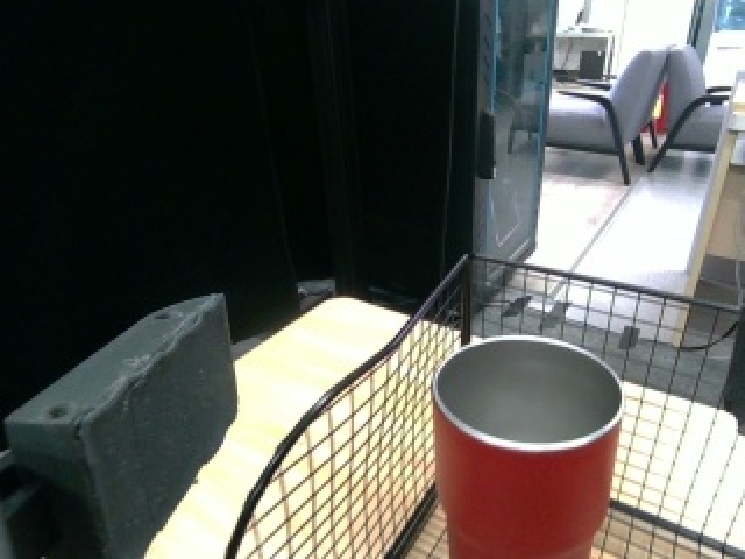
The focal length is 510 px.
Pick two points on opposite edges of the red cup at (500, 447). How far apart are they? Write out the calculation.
Physical size ≈ 7.3 cm
Opposite edges: (436, 447), (615, 447)
Apparent size = 615 − 436 = 179 px
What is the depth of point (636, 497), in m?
0.343
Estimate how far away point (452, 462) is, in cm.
21.2
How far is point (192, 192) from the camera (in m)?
1.135
